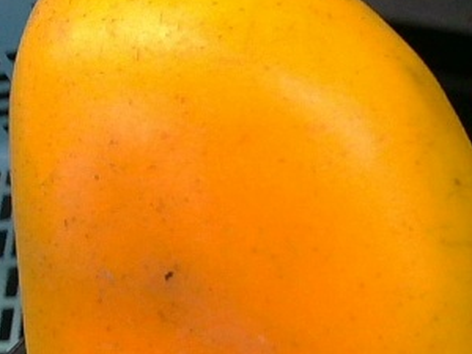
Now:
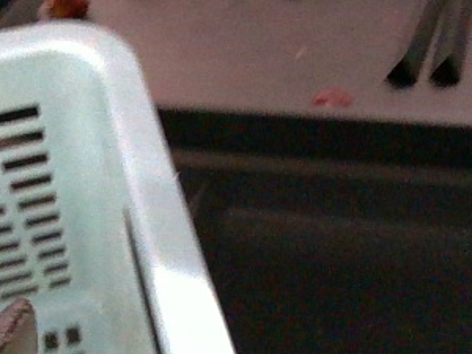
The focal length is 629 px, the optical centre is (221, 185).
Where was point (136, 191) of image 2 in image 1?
out of view
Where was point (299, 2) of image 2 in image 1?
out of view
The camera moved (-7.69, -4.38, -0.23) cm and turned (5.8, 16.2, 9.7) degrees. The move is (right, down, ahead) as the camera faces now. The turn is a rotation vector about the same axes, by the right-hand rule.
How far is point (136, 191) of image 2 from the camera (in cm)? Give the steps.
Match in image 1: out of view, so can't triangulate
Depth by eye ~ 22.7 cm
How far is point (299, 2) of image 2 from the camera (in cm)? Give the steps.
Match in image 1: out of view, so can't triangulate
Depth by eye ~ 118.5 cm
